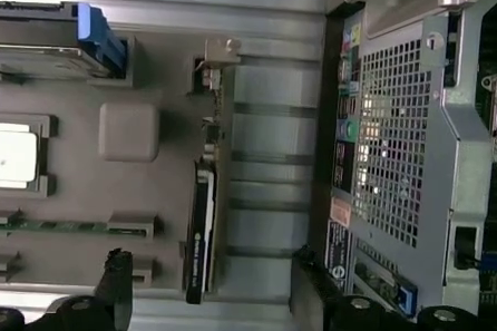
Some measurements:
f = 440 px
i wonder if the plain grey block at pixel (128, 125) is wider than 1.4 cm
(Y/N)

Y

